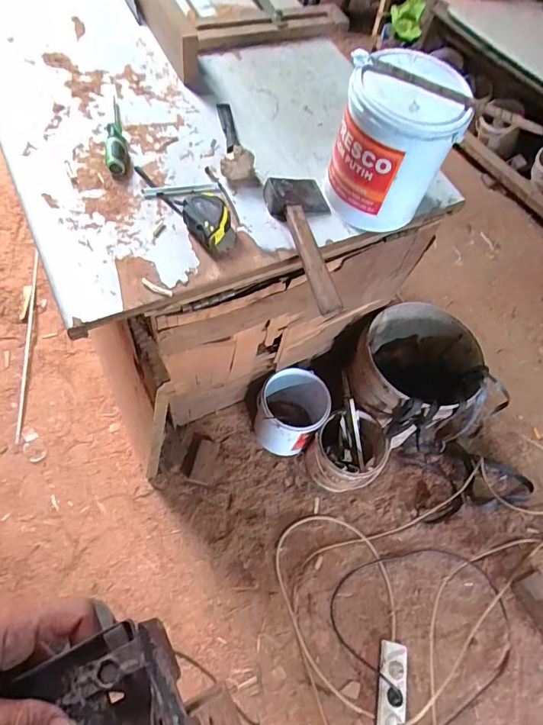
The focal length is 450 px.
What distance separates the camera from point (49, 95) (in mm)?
776

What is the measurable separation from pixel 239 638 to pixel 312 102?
3.905 feet

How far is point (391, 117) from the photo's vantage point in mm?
565

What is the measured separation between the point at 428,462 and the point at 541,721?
62.9 centimetres

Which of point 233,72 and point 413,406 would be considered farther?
point 413,406

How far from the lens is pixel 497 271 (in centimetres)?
165.7

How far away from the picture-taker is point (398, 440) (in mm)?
1240

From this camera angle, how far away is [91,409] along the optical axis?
4.329 ft

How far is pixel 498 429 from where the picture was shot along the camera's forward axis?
1.369 meters

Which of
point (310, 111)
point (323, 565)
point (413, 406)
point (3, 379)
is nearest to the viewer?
point (310, 111)

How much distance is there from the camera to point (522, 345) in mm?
1519

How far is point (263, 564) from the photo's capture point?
116.8 centimetres

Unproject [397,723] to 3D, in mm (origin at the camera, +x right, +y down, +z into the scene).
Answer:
(274, 784, 967)

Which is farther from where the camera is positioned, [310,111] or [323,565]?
[323,565]

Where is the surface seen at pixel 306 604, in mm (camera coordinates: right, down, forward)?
(87, 609, 1121)

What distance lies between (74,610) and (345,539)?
1.035m

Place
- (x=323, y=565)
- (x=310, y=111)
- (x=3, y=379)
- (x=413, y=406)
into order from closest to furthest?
(x=310, y=111) → (x=413, y=406) → (x=323, y=565) → (x=3, y=379)

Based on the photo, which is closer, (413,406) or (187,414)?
(413,406)

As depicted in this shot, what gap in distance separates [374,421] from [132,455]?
2.216 feet

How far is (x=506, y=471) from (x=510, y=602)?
0.345 m

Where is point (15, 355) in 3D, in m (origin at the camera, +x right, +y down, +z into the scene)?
(-0.796, -0.023, 1.386)

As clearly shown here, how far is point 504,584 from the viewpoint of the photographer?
3.839 ft

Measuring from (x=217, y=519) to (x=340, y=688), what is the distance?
1.580ft
